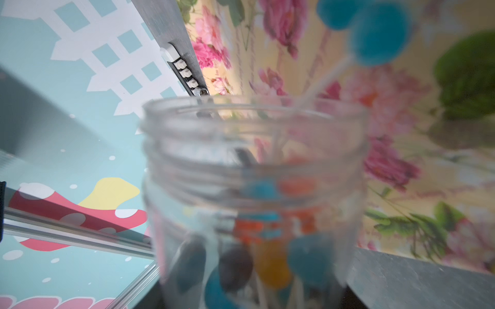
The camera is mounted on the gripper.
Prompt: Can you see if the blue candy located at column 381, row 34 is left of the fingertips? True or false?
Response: false

